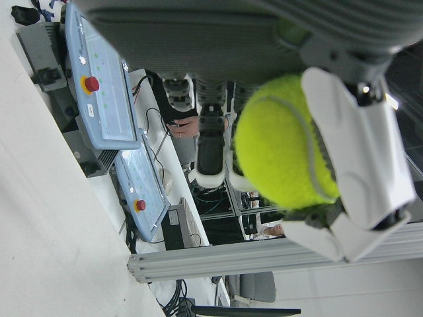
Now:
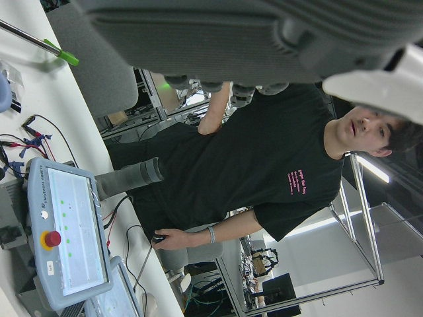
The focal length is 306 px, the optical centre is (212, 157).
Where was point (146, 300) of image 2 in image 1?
[163, 174]
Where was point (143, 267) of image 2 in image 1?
[160, 146]
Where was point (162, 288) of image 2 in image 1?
[176, 169]
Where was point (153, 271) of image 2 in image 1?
[168, 152]
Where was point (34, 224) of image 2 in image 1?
[73, 66]
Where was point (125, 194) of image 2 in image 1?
[144, 73]
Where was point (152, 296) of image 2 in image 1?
[168, 172]
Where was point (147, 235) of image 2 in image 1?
[164, 119]
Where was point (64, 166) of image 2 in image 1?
hidden
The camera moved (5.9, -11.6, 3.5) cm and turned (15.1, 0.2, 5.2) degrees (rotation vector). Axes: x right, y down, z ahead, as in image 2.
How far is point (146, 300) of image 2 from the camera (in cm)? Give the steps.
Match in image 1: (163, 174)
Lens distortion: small
With the camera's turn undone = (163, 174) rotated by (-15.1, -0.2, -5.2) degrees = (165, 263)
Shift in y = 263 - 300 = -37 px
Pixels from centre = 263 - 157 = 106 px
Depth = (focal length * move down - pixels from centre * move ahead) / shift = (306 * (-11.6) - 106 * 3.5) / (-37) = (-3549.6 - 371) / (-37) = -3920.6 / (-37) = 106.0 cm
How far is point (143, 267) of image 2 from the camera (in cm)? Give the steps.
Match in image 1: (160, 146)
Lens distortion: small
With the camera's turn undone = (160, 146) rotated by (-15.1, -0.2, -5.2) degrees = (160, 233)
Shift in y = 233 - 267 = -34 px
Pixels from centre = 233 - 157 = 76 px
Depth = (focal length * move down - pixels from centre * move ahead) / shift = (306 * (-11.6) - 76 * 3.5) / (-34) = (-3549.6 - 266) / (-34) = -3815.6 / (-34) = 112.2 cm
